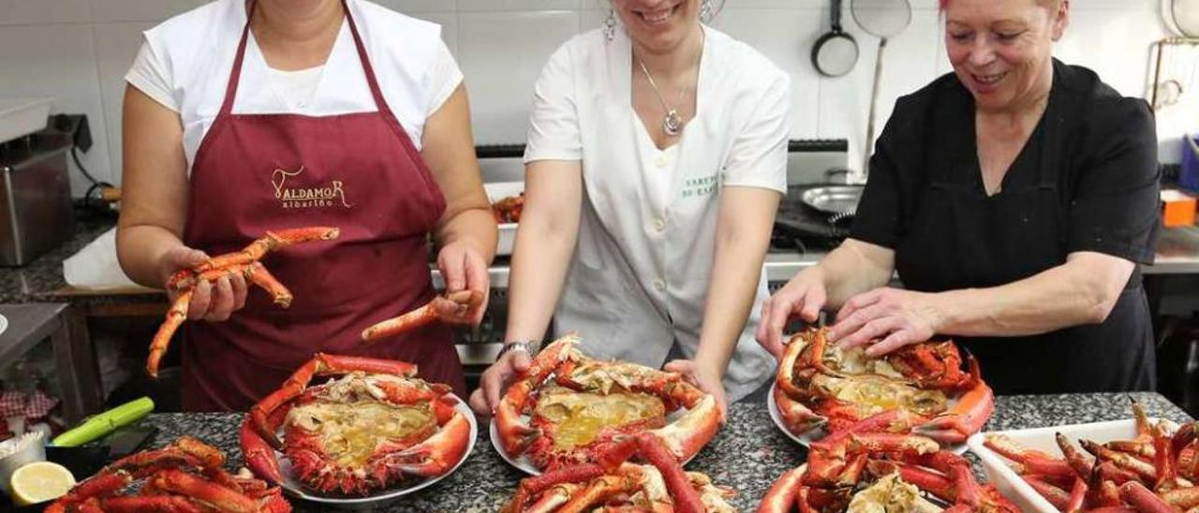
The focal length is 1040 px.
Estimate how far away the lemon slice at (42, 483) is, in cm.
146.2
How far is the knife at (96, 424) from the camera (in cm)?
169.2
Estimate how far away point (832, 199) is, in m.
3.480
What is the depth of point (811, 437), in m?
1.645
